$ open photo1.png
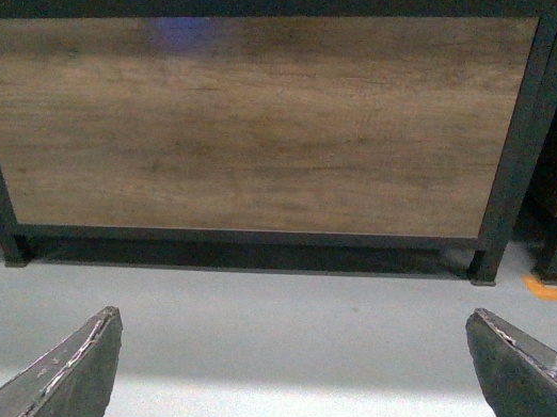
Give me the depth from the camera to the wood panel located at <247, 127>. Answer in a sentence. In this image, the depth of the wood panel located at <247, 127> is roughly 781 millimeters.
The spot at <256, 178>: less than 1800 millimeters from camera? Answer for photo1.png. yes
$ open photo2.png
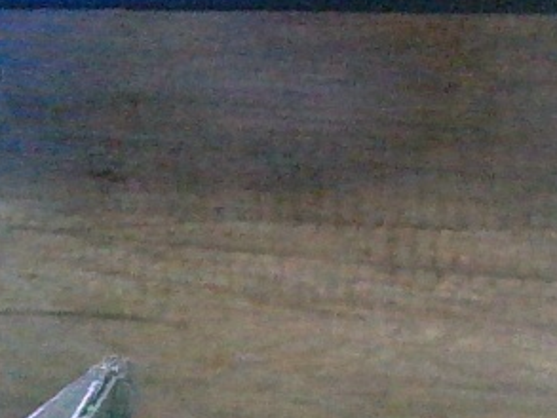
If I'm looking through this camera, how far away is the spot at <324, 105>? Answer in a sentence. The range from the camera to the spot at <324, 105> is 203 millimeters.
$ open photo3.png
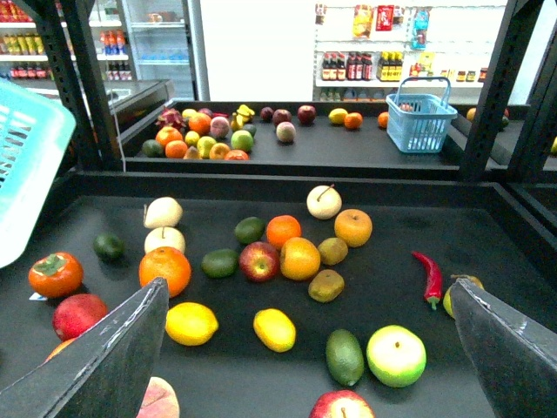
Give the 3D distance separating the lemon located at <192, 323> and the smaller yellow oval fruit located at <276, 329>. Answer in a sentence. Taking depth into account, the lemon located at <192, 323> and the smaller yellow oval fruit located at <276, 329> are 135 millimeters apart.
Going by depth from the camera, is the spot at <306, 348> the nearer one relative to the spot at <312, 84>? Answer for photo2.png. no
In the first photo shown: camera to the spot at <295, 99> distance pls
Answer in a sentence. Seen from the camera, the spot at <295, 99> lies at a depth of 753 millimeters.
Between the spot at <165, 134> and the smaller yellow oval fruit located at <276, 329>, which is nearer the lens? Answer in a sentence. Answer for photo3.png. Between the spot at <165, 134> and the smaller yellow oval fruit located at <276, 329>, the nearer to the camera turns out to be the smaller yellow oval fruit located at <276, 329>.
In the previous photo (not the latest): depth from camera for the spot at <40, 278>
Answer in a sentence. The z-distance from the camera to the spot at <40, 278> is 246 millimeters.
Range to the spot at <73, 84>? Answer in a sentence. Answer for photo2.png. Looking through the camera, the spot at <73, 84> is about 215 millimeters away.
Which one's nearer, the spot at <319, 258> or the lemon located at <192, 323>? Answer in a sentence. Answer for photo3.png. Between the spot at <319, 258> and the lemon located at <192, 323>, the lens is nearest to the lemon located at <192, 323>.
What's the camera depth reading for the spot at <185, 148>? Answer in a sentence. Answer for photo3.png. Measured from the camera, the spot at <185, 148> is 1217 millimeters away.
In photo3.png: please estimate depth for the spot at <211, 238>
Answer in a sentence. From the look of it, the spot at <211, 238> is 835 millimeters from the camera.
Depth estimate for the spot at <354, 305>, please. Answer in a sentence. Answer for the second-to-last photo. The camera's distance to the spot at <354, 305> comes out to 228 millimeters.
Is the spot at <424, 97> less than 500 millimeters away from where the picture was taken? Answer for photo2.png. yes
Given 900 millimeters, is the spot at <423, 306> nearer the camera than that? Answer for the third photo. yes
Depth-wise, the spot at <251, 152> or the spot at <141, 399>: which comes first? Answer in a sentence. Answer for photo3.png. Of the spot at <251, 152> and the spot at <141, 399>, nearest the camera position is the spot at <141, 399>.
